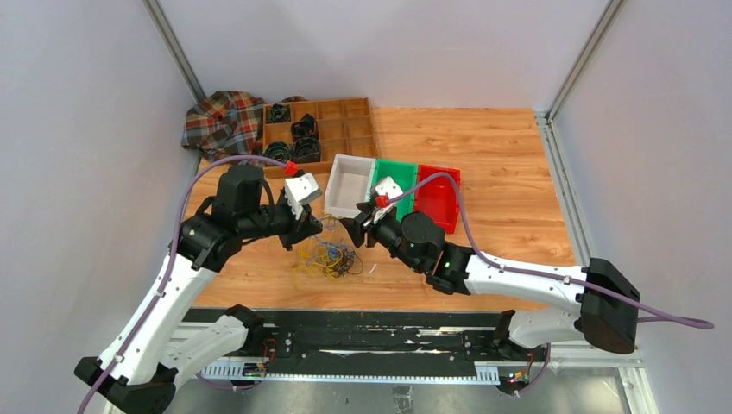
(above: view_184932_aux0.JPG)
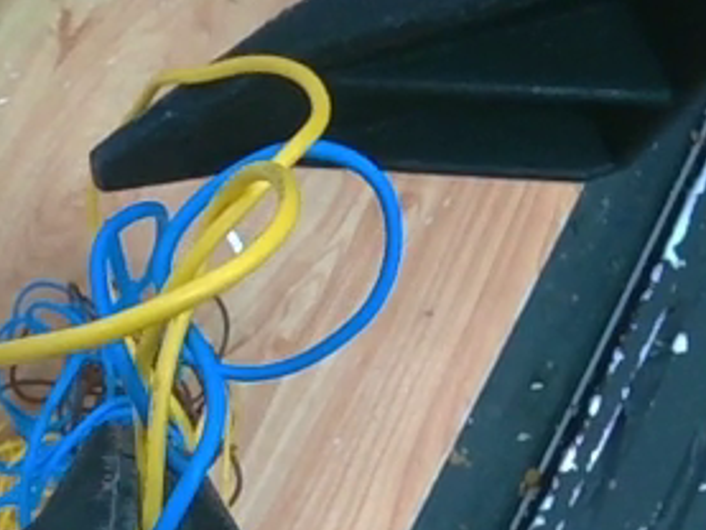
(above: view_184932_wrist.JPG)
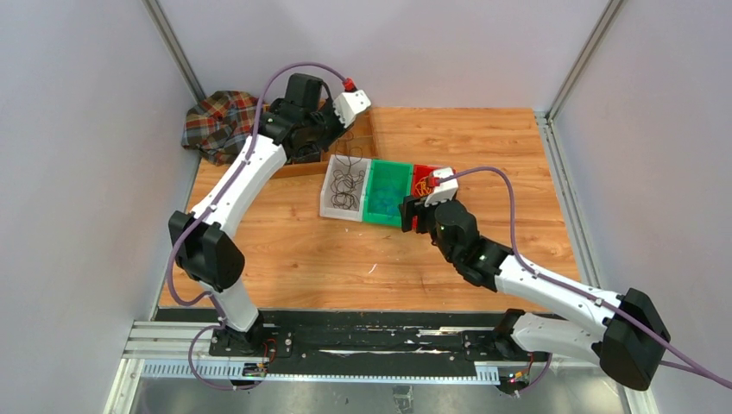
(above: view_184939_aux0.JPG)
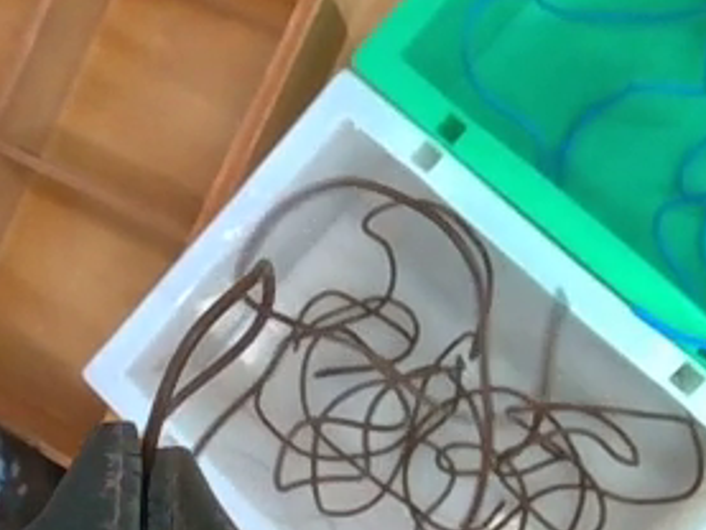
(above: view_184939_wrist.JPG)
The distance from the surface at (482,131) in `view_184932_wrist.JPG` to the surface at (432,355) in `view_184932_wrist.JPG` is 259 mm.
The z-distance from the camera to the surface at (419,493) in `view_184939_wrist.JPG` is 382 mm.
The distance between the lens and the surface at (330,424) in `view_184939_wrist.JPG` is 386 mm.
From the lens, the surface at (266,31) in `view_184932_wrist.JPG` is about 141 mm away.
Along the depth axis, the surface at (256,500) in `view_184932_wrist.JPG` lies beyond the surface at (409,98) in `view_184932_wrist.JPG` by 243 mm.
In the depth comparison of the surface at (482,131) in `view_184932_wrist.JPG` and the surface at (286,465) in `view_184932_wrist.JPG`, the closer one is the surface at (482,131) in `view_184932_wrist.JPG`.
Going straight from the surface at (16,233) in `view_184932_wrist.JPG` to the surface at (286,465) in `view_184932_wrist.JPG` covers 131 mm.
